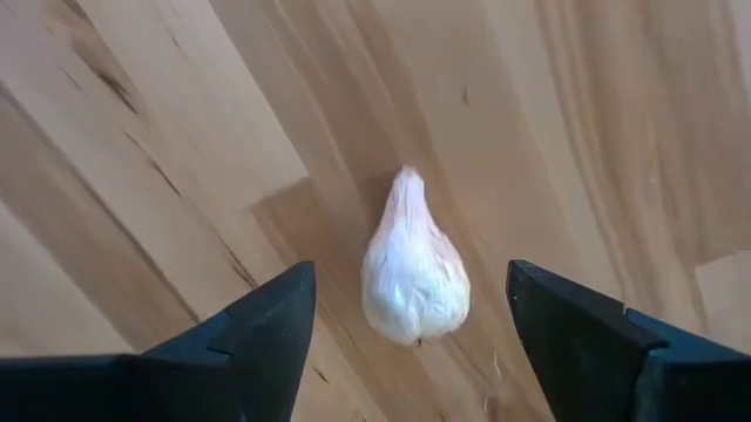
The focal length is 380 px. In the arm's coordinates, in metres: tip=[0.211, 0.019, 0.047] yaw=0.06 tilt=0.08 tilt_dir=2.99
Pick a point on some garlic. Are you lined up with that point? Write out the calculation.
Garlic: at (415, 281)
Going straight down, the gripper lands at: (418, 237)
Offset right in the picture ≈ -0.001 m
Offset up in the picture ≈ -0.012 m
Picture right, in the arm's axes = (cos(yaw), sin(yaw)) = (cos(0.06), sin(0.06)) = (0.998, 0.060)
Picture up, in the arm's axes = (-sin(yaw), cos(yaw)) = (-0.060, 0.998)
Move = offset right × picture right + offset up × picture up = -0.001 × (0.998, 0.060) + (-0.012) × (-0.060, 0.998) = (0.000, -0.012) m
New position = tip + move = (0.211, 0.019) + (0.000, -0.012) = (0.211, 0.007) m
Length of the move = √(0.000² + (-0.012)²) = 0.012 m
Lined up (within 0.02 m)? 0.012 < 0.02, so yes
